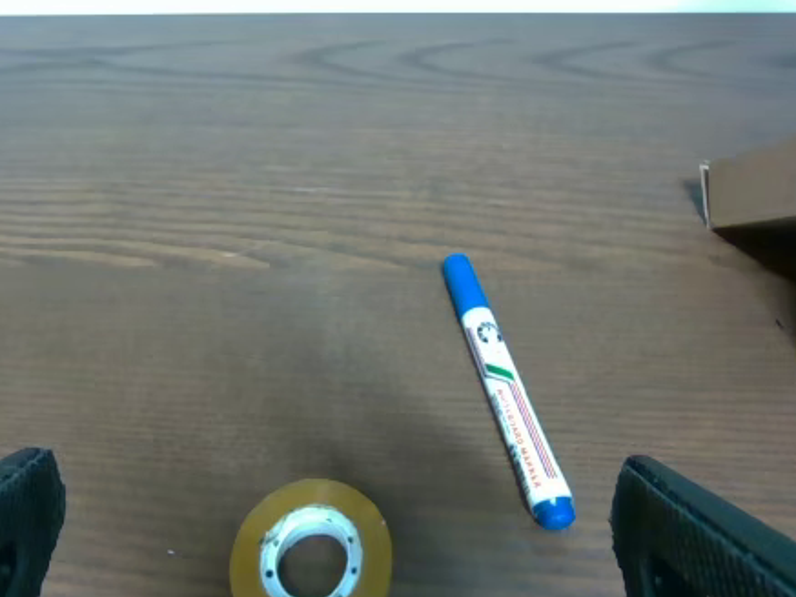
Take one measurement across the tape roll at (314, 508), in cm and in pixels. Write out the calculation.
Actual size ≈ 5.4 cm
Edge pixels: (235, 540), (390, 540)
Size in pixels = 390 - 235 = 155 px
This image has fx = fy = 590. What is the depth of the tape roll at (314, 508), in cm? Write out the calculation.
Distance from the camera = focal length × actual size / size in pixels = 590 × 5.4 / 155 = 20.6 cm
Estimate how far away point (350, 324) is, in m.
0.297
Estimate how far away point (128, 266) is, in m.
0.329
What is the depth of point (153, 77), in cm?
48.1
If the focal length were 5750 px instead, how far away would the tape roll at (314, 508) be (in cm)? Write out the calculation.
Distance from the camera = focal length × actual size / size in pixels = 5750 × 5.4 / 155 = 200.3 cm
